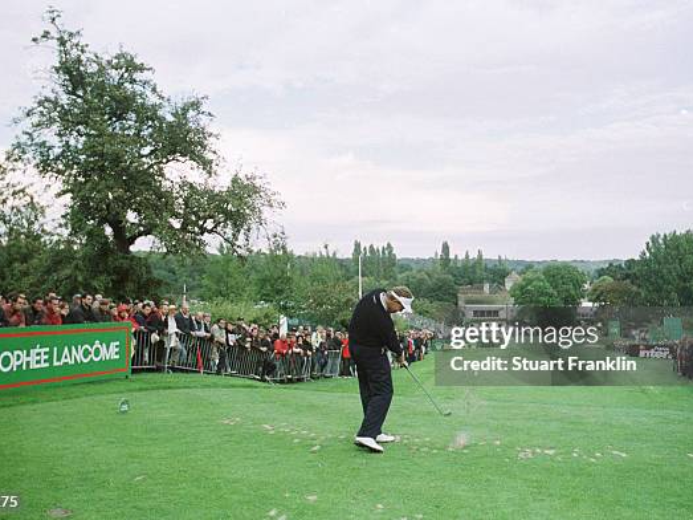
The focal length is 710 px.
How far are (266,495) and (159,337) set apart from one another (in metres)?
15.6

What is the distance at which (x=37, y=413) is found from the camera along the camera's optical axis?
12613 mm

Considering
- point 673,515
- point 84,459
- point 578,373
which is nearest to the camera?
point 673,515

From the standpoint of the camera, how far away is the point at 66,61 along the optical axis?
130 feet

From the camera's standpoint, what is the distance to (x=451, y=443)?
32.4 feet

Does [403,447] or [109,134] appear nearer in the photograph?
[403,447]

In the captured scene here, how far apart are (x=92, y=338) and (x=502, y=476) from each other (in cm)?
1310

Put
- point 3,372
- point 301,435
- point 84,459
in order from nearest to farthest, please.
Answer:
point 84,459 → point 301,435 → point 3,372

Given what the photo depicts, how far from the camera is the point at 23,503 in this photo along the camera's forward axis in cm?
698

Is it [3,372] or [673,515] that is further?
[3,372]

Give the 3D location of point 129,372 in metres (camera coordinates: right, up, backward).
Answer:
(-6.07, -3.13, -19.90)

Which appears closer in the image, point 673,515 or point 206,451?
point 673,515

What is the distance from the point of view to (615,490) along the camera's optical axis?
7583 mm

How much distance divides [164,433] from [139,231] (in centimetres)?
3138

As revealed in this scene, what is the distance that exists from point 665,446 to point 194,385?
13156 mm

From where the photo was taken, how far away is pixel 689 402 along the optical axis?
2473cm

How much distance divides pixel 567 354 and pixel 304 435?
802 inches

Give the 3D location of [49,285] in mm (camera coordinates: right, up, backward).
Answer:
(-16529, -1441, -39742)

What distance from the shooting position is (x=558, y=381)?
30.4 m

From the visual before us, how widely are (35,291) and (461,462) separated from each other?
37913mm

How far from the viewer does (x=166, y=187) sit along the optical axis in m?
40.7

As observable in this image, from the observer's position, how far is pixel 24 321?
54.9ft

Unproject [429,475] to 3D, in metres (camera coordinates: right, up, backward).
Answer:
(0.95, -2.45, -8.04)
